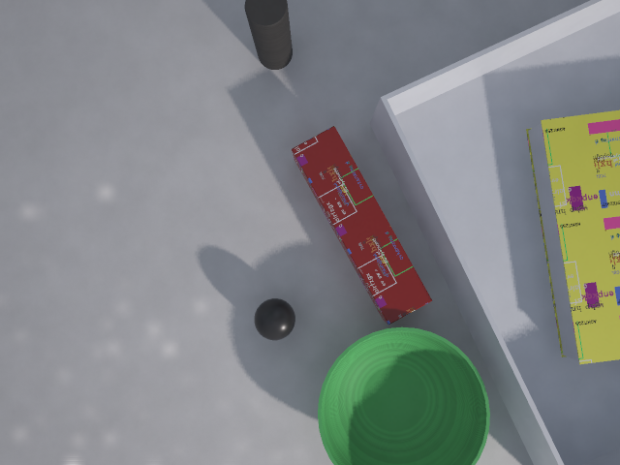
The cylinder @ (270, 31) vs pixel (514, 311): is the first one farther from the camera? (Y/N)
N
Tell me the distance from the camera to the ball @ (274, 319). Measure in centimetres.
40.4 cm
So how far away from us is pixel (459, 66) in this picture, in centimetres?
38.0 cm
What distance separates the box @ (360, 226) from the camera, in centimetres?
41.0 cm
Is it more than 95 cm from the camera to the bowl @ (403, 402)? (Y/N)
N
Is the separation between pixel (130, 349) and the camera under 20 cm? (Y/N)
N
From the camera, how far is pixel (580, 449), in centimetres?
43.1 cm
